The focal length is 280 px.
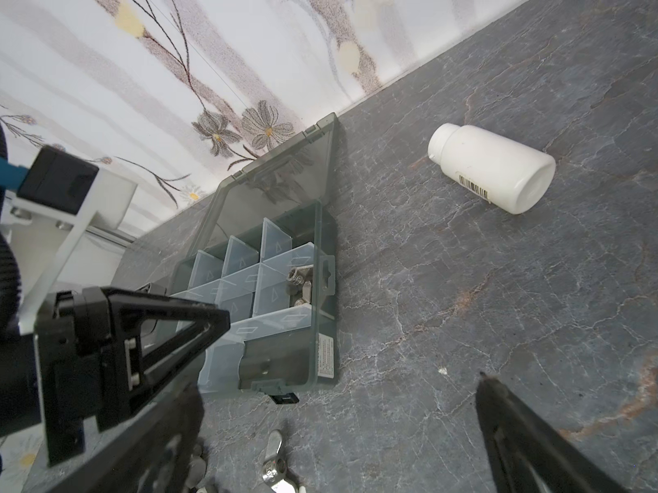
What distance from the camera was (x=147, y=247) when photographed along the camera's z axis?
730 millimetres

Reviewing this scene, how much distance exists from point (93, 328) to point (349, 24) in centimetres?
46.7

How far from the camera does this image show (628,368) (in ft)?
0.56

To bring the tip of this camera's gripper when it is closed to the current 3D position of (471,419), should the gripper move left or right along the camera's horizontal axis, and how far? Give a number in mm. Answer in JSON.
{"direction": "right", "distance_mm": 102}

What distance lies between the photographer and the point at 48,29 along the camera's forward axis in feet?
1.42

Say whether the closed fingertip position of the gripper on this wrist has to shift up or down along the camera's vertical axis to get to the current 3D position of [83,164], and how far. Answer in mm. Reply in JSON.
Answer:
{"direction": "up", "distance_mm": 92}

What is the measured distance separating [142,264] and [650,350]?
2.769 ft

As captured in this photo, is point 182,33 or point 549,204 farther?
point 182,33

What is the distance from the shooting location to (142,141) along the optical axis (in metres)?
0.58

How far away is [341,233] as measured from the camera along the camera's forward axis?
357 millimetres

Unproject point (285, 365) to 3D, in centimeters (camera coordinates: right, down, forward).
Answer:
(-4.9, 12.6, 32.1)

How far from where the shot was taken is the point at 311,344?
0.26 metres

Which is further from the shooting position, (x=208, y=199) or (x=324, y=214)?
(x=208, y=199)

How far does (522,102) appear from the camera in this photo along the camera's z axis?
286mm

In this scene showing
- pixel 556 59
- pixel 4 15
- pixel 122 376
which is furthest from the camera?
pixel 4 15

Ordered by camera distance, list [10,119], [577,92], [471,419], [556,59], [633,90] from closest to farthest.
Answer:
[471,419] → [633,90] → [577,92] → [556,59] → [10,119]

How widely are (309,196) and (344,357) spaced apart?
0.23 meters

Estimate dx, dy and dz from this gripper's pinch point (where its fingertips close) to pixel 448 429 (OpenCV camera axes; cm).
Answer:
(8.8, 8.1, 11.5)

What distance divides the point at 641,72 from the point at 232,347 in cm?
48.7

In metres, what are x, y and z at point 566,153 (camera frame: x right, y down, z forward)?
(0.211, -0.077, 0.241)

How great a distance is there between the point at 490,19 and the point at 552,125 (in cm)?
21.4

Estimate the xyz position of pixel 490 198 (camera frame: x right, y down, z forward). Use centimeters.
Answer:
(14.0, -3.9, 23.8)

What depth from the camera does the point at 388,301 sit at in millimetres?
282

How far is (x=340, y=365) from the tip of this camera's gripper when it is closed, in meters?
0.20

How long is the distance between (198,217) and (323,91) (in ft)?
1.22

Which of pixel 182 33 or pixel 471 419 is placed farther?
pixel 182 33

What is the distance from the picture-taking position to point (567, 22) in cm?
29.5
